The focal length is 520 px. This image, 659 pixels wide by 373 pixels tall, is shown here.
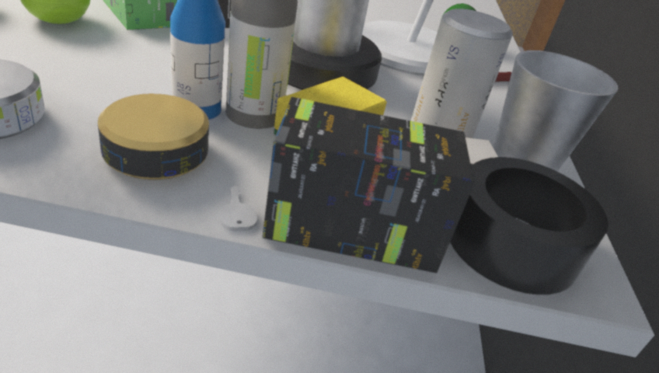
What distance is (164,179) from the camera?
406mm

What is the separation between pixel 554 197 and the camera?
41.6 cm

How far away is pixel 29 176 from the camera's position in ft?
1.262

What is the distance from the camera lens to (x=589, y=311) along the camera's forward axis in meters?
0.368

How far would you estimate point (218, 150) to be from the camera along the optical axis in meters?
0.452

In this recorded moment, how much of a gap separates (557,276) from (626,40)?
27.99 inches

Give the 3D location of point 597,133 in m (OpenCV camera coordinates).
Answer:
(0.481, -0.096, 0.928)

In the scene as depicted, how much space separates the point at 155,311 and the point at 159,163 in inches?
36.05

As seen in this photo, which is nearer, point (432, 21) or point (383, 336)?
point (432, 21)

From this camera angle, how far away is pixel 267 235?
1.212 ft

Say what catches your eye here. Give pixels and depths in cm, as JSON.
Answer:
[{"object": "box", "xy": [366, 185], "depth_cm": 33.4}, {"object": "cup", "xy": [550, 109], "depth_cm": 44.2}, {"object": "can", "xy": [153, 136], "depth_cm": 39.1}]

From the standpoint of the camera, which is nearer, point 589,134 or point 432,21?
point 432,21

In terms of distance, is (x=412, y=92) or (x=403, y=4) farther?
(x=403, y=4)

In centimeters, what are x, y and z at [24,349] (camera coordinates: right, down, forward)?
(-63.8, 34.0, 107.9)

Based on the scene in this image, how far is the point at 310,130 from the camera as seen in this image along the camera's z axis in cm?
33.9

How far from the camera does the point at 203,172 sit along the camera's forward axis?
0.424 metres

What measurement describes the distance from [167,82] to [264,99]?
0.127m

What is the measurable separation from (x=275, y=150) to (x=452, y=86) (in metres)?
0.222
